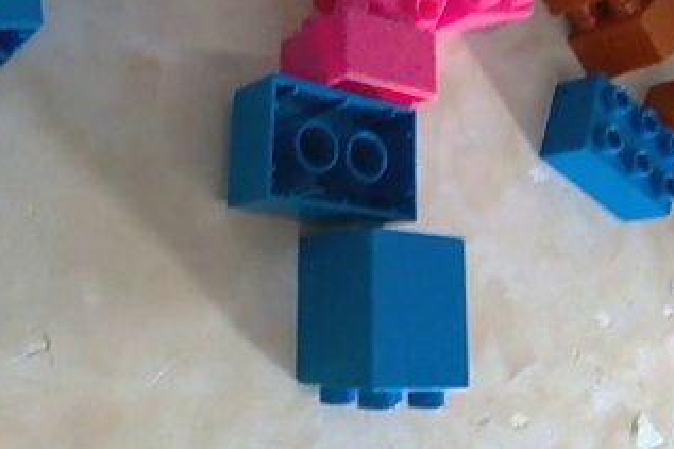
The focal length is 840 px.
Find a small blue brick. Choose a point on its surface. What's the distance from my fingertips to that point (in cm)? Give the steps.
Where the fingertips would meet: pixel (271, 412), depth ≈ 9.4 cm
Small blue brick: pixel (615, 147), depth ≈ 27.8 cm
Forward = object depth - fingertip depth = 27.8 - 9.4 = 18.4 cm
Right of the fingertips ≈ 11.6 cm
Down from the fingertips ≈ -2.1 cm
Straight-line distance = √(forward² + right² + down²) = √(18.4² + 11.6² + (-2.1)²) = 21.9 cm
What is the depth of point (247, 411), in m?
0.21
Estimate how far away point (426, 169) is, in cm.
26.1
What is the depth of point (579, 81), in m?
0.29
